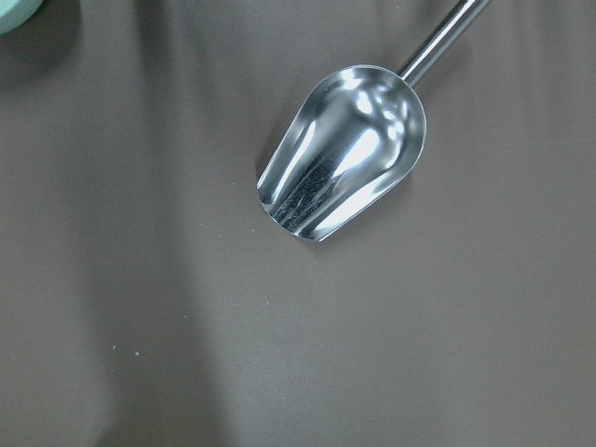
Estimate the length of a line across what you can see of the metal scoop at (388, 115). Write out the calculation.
True span ≈ 8.8 cm
Edge pixels: (329, 75), (424, 139)
Span in the image = √((424 − 329)² + (139 − 75)²) = 115 px
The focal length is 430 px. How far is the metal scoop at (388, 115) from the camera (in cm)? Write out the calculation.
Depth = focal length × true span / span in the image = 430 × 8.8 / 115 = 32.9 cm
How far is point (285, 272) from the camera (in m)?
0.367
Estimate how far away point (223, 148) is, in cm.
35.6
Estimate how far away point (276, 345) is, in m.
0.371
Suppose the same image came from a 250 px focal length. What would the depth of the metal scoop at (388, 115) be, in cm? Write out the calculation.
Depth = focal length × true span / span in the image = 250 × 8.8 / 115 = 19.1 cm
